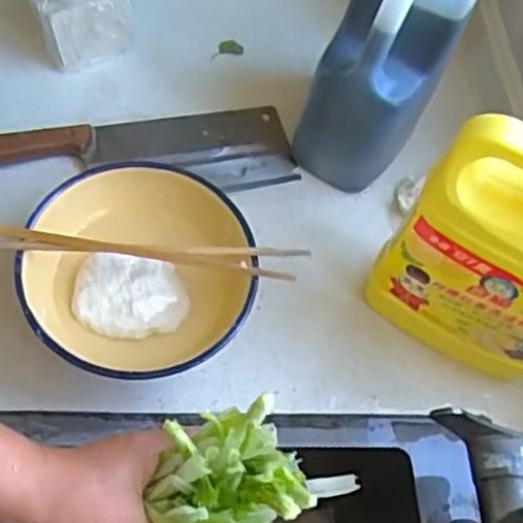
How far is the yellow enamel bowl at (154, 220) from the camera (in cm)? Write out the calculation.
Edge pixels: (15, 280), (259, 282)
Actual size ≈ 18.8 cm
Apparent size = √((259 - 15)² + (282 - 280)²) = 244 px
Focal length ≈ 690 px
Distance from the camera = focal length × actual size / apparent size = 690 × 18.8 / 244 = 53.2 cm
